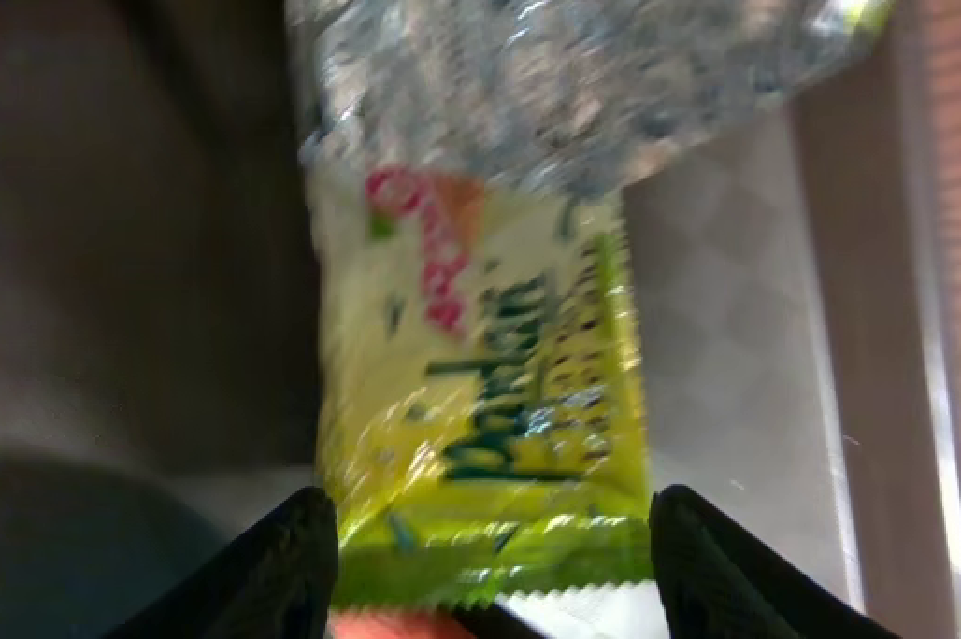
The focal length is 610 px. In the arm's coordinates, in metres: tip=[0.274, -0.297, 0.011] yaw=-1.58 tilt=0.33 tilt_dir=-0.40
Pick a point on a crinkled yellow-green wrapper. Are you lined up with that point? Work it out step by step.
Crinkled yellow-green wrapper: pixel (481, 441)
Going straight down, the gripper lands at: (482, 519)
Error right in the image ≈ 0.000 m
Error up in the image ≈ 0.012 m
Image right, in the arm's axes = (cos(yaw), sin(yaw)) = (cos(-1.58), sin(-1.58)) = (-0.009, -1.000)
Image up, in the arm's axes = (-sin(yaw), cos(yaw)) = (1.000, -0.009)
Move = error right × image right + error up × image up = 0.000 × (-0.009, -1.000) + 0.012 × (1.000, -0.009) = (0.012, 0.000) m
Goal = tip + move = (0.274, -0.297) + (0.012, 0.000) = (0.286, -0.297) m
Distance to move = √(0.012² + 0.000²) = 0.012 m
Lined up (within 0.02 m)? 0.012 < 0.02, so yes
